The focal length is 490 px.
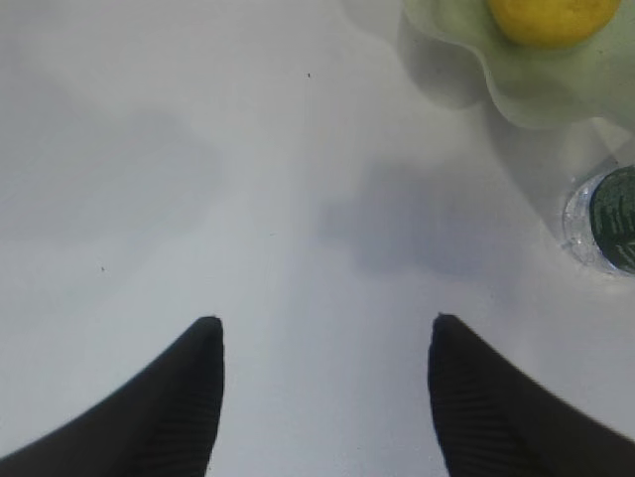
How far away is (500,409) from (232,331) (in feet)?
0.612

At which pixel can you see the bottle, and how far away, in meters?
(607, 218), 0.233 meters

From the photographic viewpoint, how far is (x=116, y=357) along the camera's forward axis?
243 mm

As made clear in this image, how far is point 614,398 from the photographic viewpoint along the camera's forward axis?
263mm

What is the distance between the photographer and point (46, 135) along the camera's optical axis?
0.253 m

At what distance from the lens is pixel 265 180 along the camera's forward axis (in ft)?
0.855

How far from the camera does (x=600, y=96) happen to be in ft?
0.913

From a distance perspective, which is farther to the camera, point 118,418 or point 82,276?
point 82,276

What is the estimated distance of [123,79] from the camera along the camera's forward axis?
0.261m

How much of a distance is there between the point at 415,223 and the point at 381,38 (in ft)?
0.348

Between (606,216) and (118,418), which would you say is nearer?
(118,418)

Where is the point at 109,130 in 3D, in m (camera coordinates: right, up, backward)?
(-0.108, 0.048, -0.256)

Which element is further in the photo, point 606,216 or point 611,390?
point 611,390

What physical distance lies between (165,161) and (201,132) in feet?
0.080

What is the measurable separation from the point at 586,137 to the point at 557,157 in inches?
0.85

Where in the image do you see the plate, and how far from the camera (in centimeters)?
(515, 85), 27.5 centimeters

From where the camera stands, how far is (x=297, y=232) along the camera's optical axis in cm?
25.9

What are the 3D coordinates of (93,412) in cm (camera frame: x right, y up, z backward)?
(-3.5, -3.0, -7.8)

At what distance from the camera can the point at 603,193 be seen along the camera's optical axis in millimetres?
241
